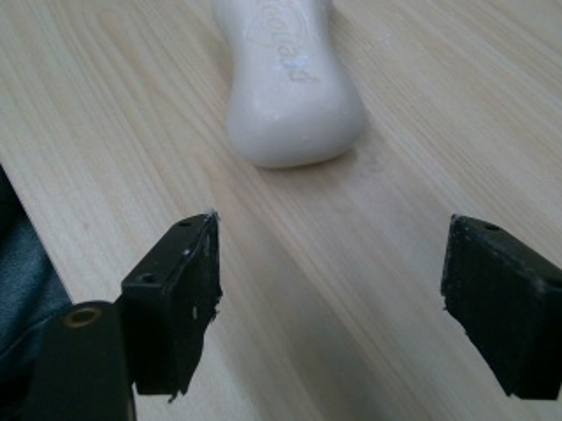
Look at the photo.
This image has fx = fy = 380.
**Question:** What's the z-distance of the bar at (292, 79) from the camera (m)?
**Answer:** 0.133 metres

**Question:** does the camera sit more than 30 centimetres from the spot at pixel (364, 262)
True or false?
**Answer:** False

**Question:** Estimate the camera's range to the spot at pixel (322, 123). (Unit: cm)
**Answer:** 13.2 centimetres

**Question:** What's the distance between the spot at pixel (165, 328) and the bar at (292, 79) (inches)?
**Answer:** 3.8 inches

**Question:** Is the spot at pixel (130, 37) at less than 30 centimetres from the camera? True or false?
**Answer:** True

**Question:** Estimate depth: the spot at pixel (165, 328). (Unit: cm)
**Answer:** 6.8 centimetres

